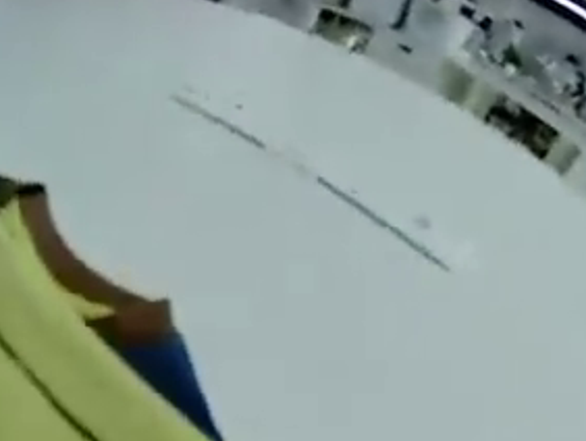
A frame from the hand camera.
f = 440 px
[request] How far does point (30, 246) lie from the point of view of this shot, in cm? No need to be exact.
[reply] 18
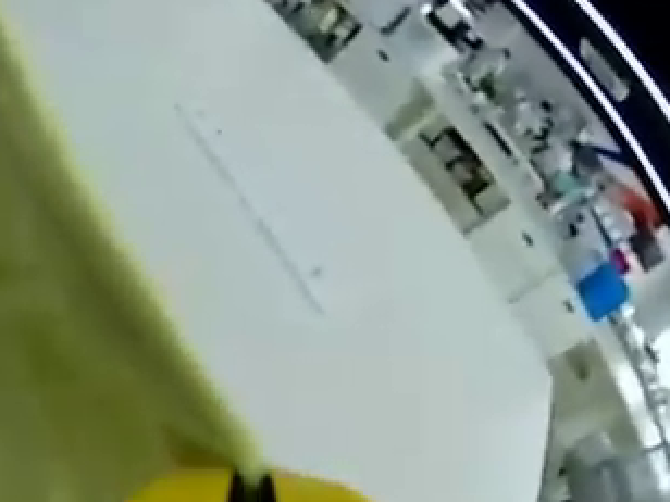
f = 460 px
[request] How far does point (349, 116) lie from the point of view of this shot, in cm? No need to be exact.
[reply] 87
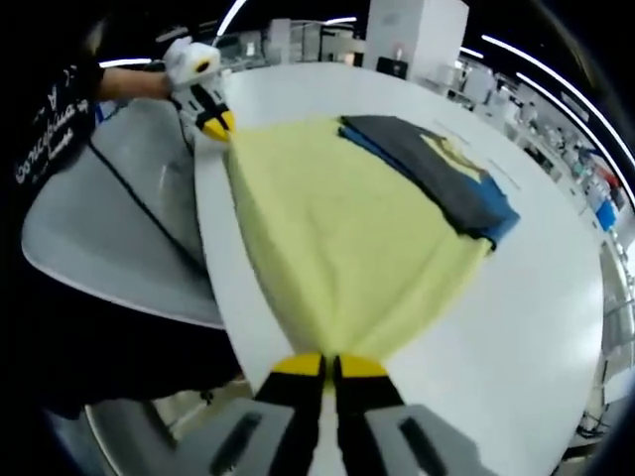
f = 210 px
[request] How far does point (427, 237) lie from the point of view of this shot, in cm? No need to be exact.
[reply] 18
